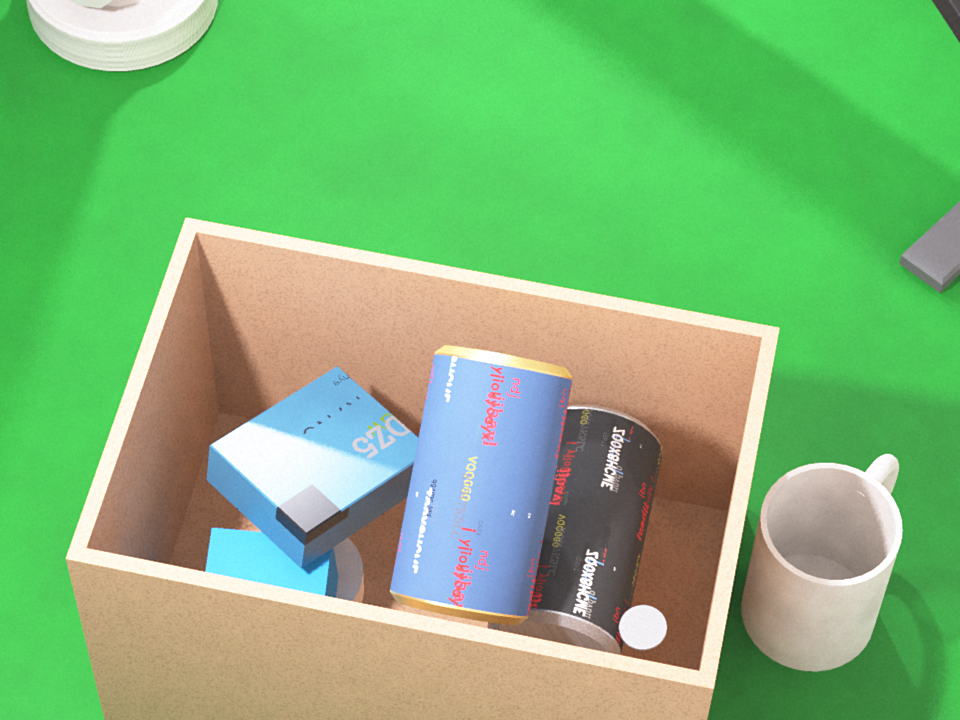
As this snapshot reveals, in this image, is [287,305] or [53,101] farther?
[53,101]

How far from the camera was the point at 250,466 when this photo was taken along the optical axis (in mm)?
1252

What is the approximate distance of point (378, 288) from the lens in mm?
1272

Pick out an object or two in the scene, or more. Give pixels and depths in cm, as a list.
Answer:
- box (315, 466): 125.7 cm

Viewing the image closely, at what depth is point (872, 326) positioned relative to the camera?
1448mm

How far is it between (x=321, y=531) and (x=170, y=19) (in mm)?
418

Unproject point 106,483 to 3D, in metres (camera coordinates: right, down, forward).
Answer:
(-0.174, 0.058, 1.183)

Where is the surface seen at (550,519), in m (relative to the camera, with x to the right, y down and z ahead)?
(0.034, 0.077, 1.230)

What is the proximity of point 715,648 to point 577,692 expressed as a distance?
68 mm

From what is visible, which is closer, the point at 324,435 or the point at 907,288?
the point at 324,435

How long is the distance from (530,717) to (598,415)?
0.520ft

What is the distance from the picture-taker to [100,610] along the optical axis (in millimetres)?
1197

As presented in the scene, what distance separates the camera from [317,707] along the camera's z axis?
1.23 metres

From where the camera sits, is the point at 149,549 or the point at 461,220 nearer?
the point at 149,549

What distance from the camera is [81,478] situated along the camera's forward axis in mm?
1383

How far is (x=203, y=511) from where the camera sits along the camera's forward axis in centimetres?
136.9

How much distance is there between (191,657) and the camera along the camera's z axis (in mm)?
1218

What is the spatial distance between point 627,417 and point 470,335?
93mm
